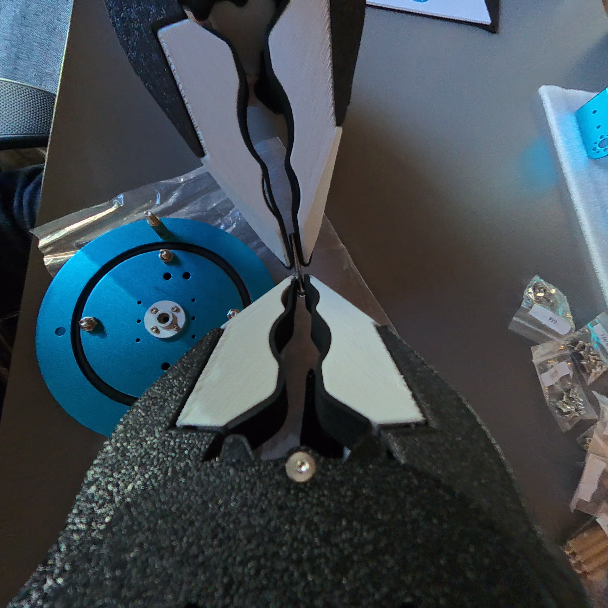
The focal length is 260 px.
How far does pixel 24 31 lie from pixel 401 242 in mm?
1719

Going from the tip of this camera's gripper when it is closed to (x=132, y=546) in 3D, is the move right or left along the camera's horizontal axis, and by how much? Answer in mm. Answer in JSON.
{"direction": "left", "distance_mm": 27}

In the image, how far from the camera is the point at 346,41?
0.098 metres

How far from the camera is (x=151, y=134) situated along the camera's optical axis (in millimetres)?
185

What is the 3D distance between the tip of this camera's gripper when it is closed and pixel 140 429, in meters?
0.108

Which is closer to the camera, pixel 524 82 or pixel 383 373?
pixel 383 373

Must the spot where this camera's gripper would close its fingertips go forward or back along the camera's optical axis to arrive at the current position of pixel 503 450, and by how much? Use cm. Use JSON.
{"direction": "forward", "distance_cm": 2.9}

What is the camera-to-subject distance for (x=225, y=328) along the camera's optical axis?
9.5cm

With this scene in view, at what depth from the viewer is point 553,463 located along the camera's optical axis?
0.186 meters

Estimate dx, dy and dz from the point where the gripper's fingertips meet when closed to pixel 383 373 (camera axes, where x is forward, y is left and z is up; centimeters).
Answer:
(-7.5, -2.5, -3.6)

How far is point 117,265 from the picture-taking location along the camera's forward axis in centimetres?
13.9

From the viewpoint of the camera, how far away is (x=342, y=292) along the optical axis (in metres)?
0.186

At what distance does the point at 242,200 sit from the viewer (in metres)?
0.119

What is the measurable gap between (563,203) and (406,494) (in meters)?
0.328

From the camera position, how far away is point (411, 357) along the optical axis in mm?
82

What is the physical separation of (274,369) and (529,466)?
221 millimetres

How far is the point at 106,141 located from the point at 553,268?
0.370 metres

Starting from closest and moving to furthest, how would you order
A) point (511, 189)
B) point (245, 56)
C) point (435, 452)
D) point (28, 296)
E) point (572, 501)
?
point (435, 452) → point (245, 56) → point (28, 296) → point (572, 501) → point (511, 189)

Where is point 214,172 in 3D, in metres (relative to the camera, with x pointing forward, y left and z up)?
(0.113, 0.040, 0.058)

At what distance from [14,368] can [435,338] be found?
0.264m

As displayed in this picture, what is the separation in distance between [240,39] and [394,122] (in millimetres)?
165

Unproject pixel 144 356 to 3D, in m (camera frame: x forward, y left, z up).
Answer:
(0.132, 0.082, -0.027)

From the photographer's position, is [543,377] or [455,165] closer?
[543,377]

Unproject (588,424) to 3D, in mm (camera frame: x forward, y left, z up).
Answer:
(198, -221, -93)

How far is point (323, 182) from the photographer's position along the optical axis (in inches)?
4.72

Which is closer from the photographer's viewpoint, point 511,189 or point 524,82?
point 511,189

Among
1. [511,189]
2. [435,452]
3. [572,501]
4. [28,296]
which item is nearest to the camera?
[435,452]
